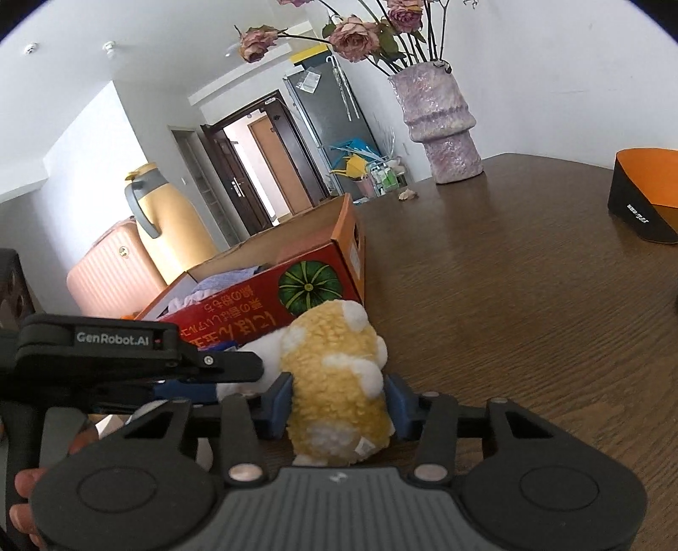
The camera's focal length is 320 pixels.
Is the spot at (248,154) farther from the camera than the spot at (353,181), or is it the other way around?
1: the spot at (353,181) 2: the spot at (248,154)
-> 2: the spot at (248,154)
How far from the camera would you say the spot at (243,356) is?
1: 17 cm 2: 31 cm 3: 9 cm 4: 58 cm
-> 1: 17 cm
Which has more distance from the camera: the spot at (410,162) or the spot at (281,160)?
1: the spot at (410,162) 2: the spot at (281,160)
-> 2: the spot at (281,160)
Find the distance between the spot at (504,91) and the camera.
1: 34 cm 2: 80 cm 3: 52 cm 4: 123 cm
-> 3: 52 cm
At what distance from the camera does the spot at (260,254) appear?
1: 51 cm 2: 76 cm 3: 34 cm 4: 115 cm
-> 1: 51 cm
